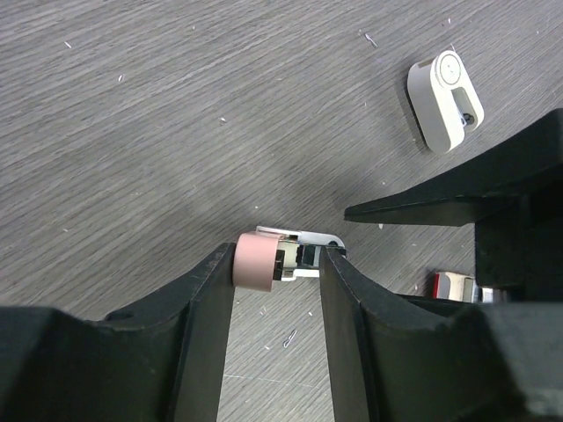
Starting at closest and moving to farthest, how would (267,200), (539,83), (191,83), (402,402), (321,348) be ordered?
(402,402) → (191,83) → (267,200) → (321,348) → (539,83)

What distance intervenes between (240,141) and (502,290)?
159 mm

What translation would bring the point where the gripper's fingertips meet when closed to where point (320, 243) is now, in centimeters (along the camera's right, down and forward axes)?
(2.6, 0.2, 5.9)

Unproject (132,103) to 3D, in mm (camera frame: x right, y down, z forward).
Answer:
(-74, -54, 170)

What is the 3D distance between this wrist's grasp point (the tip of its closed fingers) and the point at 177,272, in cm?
6.5

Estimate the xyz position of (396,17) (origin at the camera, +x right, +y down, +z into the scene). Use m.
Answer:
(0.082, -0.140, 0.245)

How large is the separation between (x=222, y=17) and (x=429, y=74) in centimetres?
13.9

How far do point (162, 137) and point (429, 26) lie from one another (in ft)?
0.718

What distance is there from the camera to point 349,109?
23.0 centimetres

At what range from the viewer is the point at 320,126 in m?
0.220

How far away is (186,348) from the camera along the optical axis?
7.2 cm

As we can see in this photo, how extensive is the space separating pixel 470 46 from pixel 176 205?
0.269 metres

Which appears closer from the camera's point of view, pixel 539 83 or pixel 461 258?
pixel 461 258

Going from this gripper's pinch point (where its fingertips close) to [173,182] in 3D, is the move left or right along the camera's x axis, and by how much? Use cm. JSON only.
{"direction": "left", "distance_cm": 5.4}

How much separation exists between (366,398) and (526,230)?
127 mm

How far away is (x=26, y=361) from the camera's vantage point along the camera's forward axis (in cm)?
3.2

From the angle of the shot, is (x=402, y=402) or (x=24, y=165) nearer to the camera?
(x=402, y=402)

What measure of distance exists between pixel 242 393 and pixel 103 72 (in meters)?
0.189

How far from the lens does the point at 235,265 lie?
0.131 metres

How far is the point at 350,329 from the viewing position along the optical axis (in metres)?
0.082

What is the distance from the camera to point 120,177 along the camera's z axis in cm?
16.9

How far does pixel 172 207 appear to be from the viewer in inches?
7.12

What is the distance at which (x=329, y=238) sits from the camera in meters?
0.214

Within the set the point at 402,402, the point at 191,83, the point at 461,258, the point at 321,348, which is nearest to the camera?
the point at 402,402

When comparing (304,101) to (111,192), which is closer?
(111,192)

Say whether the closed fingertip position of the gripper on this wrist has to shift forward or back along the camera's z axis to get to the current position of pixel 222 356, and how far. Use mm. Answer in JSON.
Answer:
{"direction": "back", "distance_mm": 33}

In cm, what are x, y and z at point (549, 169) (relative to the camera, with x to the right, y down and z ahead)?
(9.6, -1.6, 12.3)
